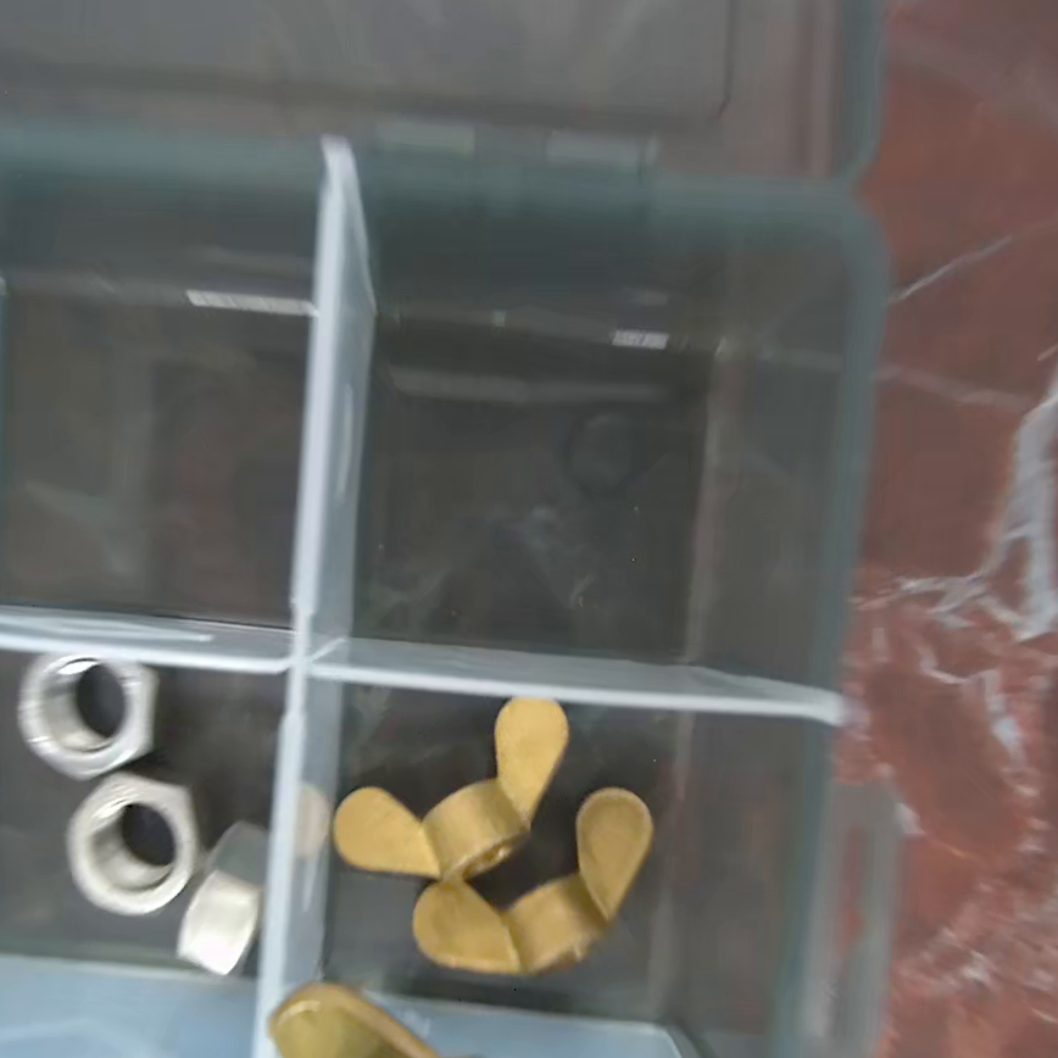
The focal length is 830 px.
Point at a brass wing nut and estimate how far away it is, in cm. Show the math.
Position in the image: (480, 823)
Edge pixels: (358, 866), (566, 746)
Apparent size = sqrt((566 - 358)**2 + (866 - 746)**2) = 240 px
Actual size ~ 4.4 cm
Depth = focal length * actual size / apparent size = 830 * 4.4 / 240 = 15.2 cm
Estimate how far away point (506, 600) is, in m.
0.163
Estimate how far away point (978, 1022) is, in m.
0.168
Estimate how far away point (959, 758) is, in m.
0.165
